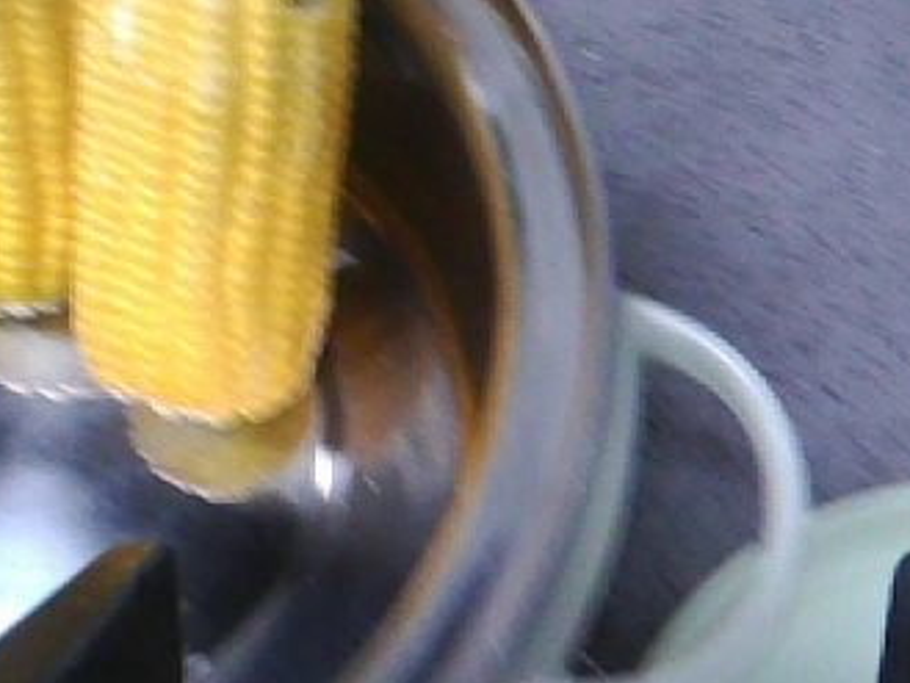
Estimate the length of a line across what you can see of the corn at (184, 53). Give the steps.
Physical size ≈ 5.0 cm
Edge pixels: (77, 52), (348, 56)
Size in pixels = √((348 - 77)² + (56 - 52)²) = 271 px
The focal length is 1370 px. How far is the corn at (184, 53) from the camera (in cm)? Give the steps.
Depth = focal length × physical size / size in pixels = 1370 × 5.0 / 271 = 25.3 cm
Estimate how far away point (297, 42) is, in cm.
25.2
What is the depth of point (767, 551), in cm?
22.6
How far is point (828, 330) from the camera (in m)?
0.383
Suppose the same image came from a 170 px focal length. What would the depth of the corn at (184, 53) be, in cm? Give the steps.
Depth = focal length × physical size / size in pixels = 170 × 5.0 / 271 = 3.1 cm
